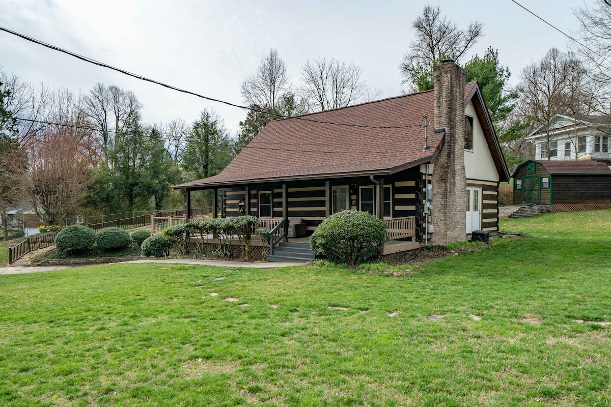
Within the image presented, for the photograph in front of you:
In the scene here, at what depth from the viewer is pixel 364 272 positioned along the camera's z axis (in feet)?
35.8

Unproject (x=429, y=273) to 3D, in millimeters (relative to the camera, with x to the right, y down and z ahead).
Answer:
(3509, 1974, 10703)

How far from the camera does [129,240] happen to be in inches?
783

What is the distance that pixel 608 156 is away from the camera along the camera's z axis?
121ft

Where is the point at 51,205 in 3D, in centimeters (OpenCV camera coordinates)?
(-1623, 11, 2423)

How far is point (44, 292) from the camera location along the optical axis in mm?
9781

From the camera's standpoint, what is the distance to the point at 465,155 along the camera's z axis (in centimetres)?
1605

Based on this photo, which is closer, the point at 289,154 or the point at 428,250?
the point at 428,250

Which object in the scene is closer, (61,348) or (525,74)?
(61,348)

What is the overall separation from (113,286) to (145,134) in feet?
97.6

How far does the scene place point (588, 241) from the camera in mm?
15492

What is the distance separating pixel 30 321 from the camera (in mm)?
6820

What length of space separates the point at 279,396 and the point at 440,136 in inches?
500

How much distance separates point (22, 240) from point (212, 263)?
18484 millimetres

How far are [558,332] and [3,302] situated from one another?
36.4 ft

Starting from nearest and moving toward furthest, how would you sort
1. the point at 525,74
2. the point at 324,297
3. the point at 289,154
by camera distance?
the point at 324,297 → the point at 289,154 → the point at 525,74

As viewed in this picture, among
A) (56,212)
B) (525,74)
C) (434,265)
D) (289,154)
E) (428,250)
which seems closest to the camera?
(434,265)

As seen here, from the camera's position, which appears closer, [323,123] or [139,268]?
[139,268]

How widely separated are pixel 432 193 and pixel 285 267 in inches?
245

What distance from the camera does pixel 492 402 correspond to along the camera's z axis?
370 cm

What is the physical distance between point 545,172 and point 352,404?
92.0ft

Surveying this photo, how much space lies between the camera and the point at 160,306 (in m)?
7.60

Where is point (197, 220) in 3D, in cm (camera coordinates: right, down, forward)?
(-479, 73, 1681)
